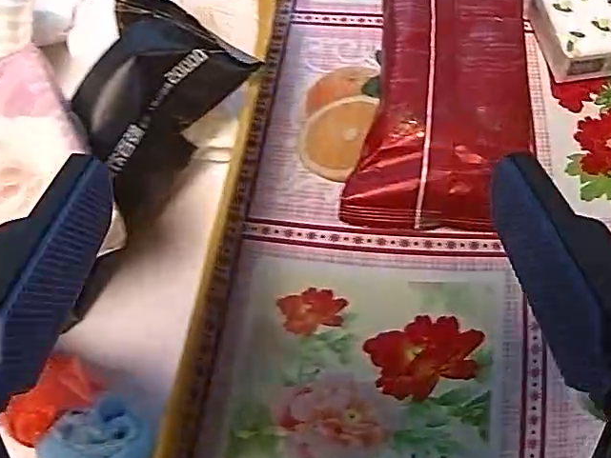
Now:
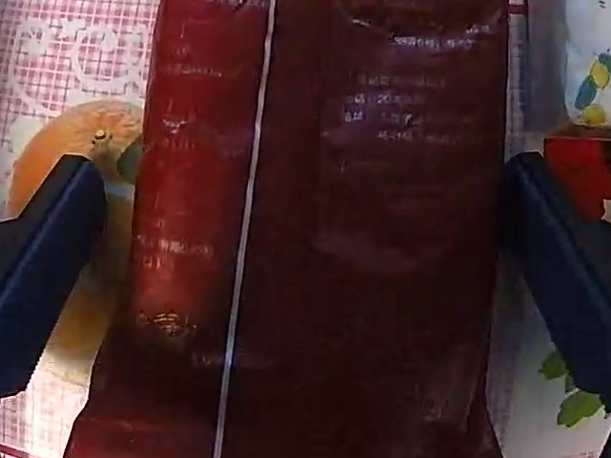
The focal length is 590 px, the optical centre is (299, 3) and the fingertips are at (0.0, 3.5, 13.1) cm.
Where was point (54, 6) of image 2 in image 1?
[323, 32]
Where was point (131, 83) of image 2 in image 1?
[365, 60]
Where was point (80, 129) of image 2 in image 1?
[343, 76]
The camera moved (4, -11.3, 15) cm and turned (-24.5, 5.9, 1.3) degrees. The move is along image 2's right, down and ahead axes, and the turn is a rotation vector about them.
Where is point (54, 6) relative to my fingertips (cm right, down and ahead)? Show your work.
Same point in image 1: (323, 32)
Lens distortion: significant, but it mostly cancels in the depth
Corrected for the turn = (323, 32) rotated by (24.5, -5.9, -1.3) degrees = (258, -232)
Disparity in y = -232 - 6 = -238 px
Pixels from centre = -232 - 3 = -235 px
Depth = (focal length · move down - pixels from centre · move ahead) / disparity = (590 · (-11.3) - (-235) · 15) / (-238) = (-6667 - (-3525)) / (-238) = -3142 / (-238) = 13.2 cm
Right of the camera ≈ -5.8 cm
Down from the camera ≈ 0.1 cm
From the fingertips = (right, down, depth) - fingertips = (-5.8, 0.1, 13.2) - (0.0, 3.5, 13.1) = (-5.8, -3.4, 0.1) cm
Is that point where the fingertips would close? no
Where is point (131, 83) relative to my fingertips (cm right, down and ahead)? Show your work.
Same point in image 1: (365, 60)
Lens distortion: small
Corrected for the turn = (365, 60) rotated by (24.5, -5.9, -1.3) degrees = (303, -201)
Disparity in y = -201 - 83 = -284 px
Pixels from centre = -201 - 3 = -204 px
Depth = (focal length · move down - pixels from centre · move ahead) / disparity = (590 · (-11.3) - (-204) · 15) / (-284) = (-6667 - (-3060)) / (-284) = -3607 / (-284) = 12.7 cm
Right of the camera ≈ -3.8 cm
Down from the camera ≈ 1.8 cm
From the fingertips = (right, down, depth) - fingertips = (-3.8, 1.8, 12.7) - (0.0, 3.5, 13.1) = (-3.8, -1.7, -0.4) cm
Is that point where the fingertips would close? maybe
